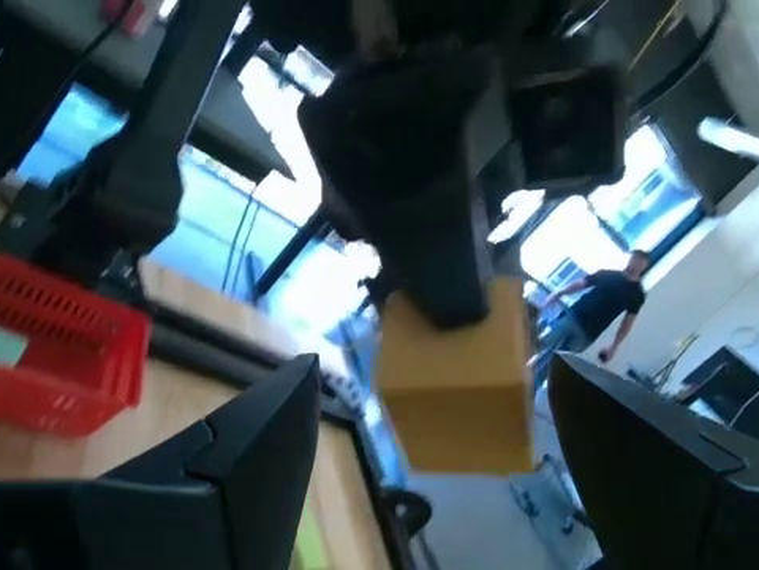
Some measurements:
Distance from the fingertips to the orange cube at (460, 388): 1.1 centimeters.
